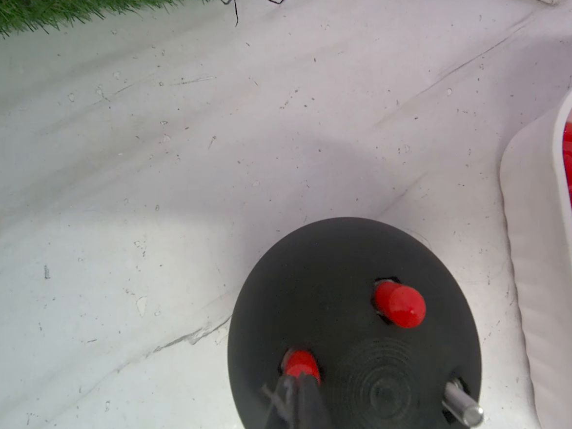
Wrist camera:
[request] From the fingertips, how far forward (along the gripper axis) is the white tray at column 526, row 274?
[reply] approx. 11.3 centimetres
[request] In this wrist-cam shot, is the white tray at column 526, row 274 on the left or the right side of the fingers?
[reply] right
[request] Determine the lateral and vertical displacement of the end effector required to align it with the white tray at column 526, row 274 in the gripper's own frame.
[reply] 14.7 centimetres right / 4.7 centimetres down
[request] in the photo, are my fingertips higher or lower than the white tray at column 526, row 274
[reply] lower
